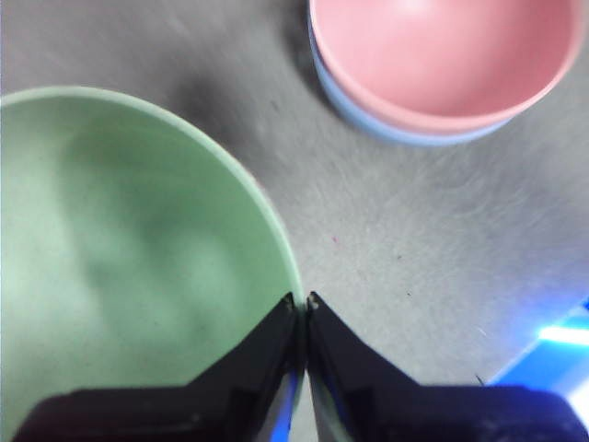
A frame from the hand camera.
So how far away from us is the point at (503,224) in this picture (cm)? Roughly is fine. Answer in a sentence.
Along the camera's viewing axis, the point at (503,224) is 30 centimeters out.
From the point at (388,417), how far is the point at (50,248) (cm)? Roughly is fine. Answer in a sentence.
The point at (388,417) and the point at (50,248) sit about 16 centimeters from each other.
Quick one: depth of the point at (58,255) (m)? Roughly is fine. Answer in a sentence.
The depth of the point at (58,255) is 0.17 meters.
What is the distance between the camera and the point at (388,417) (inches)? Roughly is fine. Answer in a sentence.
Seen from the camera, the point at (388,417) lies at a depth of 2 inches.
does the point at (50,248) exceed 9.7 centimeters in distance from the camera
Yes
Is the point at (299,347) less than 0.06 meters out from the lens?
No
